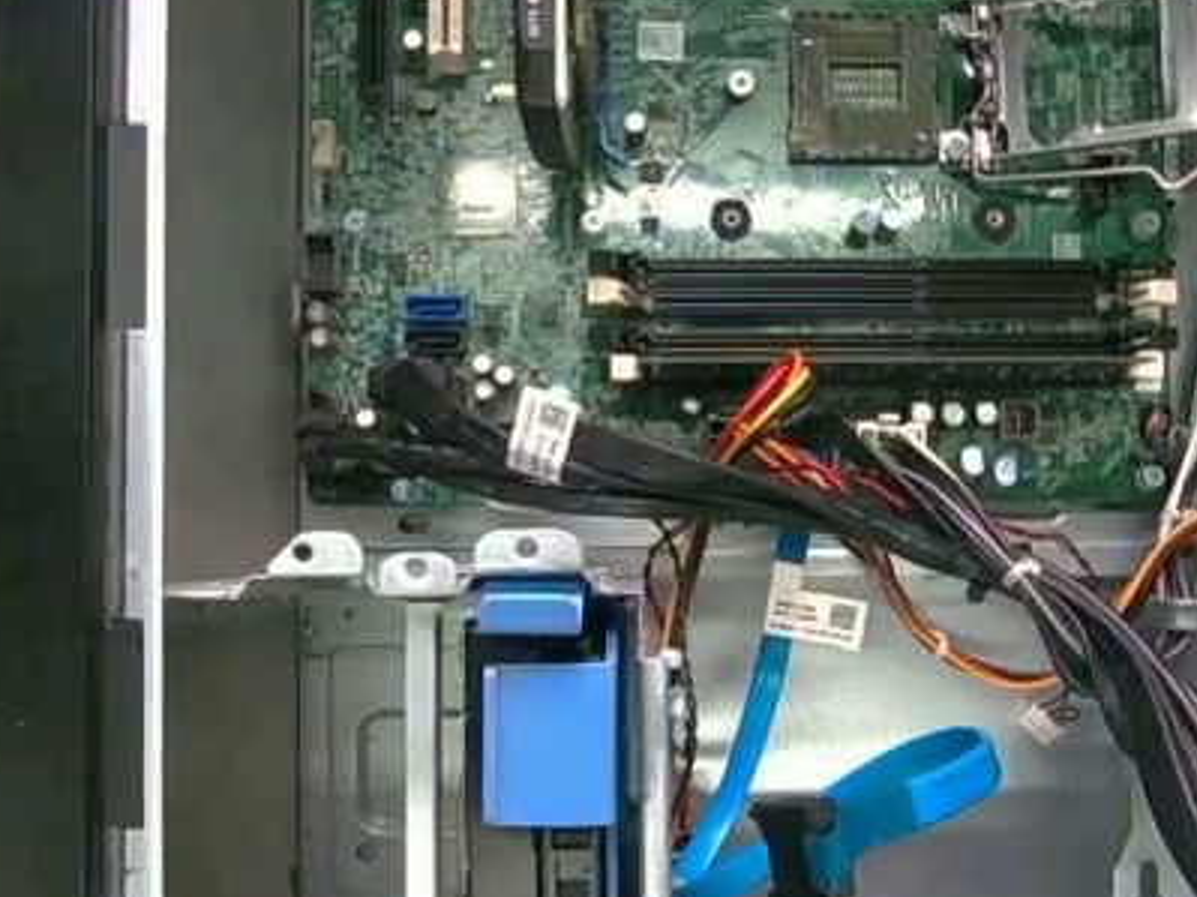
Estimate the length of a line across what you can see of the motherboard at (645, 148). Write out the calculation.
Real size ≈ 23.8 cm
Endpoints: (304, 148), (1165, 148)
Size in the image = 1165 − 304 = 861 px
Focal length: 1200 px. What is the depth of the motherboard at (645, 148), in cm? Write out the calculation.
Distance from the camera = focal length × real size / size in the image = 1200 × 23.8 / 861 = 33.2 cm
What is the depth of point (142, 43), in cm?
18.4
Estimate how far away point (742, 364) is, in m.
0.32
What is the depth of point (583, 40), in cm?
27.4
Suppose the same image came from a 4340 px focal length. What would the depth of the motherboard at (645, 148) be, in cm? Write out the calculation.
Distance from the camera = focal length × real size / size in the image = 4340 × 23.8 / 861 = 120.0 cm
